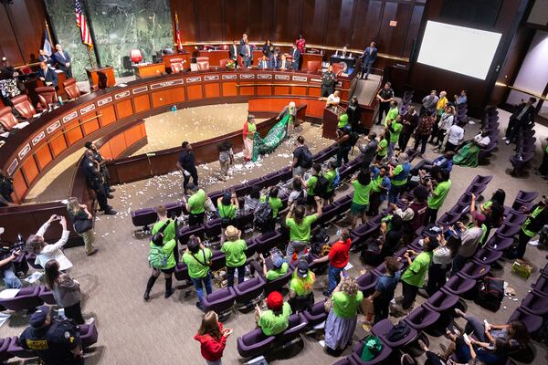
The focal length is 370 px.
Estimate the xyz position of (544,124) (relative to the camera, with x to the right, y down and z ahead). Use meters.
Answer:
(9.83, -2.11, 13.57)

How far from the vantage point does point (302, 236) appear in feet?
21.4

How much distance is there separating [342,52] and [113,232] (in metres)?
14.8

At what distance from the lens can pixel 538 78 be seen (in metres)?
13.7

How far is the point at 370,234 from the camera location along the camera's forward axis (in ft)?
24.2

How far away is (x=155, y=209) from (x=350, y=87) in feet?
30.9

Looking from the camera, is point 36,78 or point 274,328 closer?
point 274,328

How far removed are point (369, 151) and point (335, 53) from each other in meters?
11.6

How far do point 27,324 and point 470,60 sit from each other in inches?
597

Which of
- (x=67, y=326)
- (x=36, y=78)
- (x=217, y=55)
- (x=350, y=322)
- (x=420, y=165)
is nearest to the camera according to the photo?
(x=67, y=326)

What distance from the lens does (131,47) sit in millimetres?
16828

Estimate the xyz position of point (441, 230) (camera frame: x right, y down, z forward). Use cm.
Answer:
(319, 91, 711)

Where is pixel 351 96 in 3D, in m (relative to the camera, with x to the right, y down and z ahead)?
(3.12, -3.49, 15.13)

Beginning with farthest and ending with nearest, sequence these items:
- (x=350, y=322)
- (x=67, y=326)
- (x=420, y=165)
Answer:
1. (x=420, y=165)
2. (x=350, y=322)
3. (x=67, y=326)

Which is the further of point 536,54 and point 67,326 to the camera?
point 536,54

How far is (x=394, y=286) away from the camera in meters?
5.43

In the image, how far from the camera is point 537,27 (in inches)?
508

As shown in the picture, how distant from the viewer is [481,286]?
6395 mm

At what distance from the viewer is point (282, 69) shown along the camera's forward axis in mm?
14883

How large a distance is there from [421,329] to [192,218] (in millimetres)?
4506

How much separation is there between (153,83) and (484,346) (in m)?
12.7

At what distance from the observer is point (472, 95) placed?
1413 cm

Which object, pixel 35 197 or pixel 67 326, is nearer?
pixel 67 326
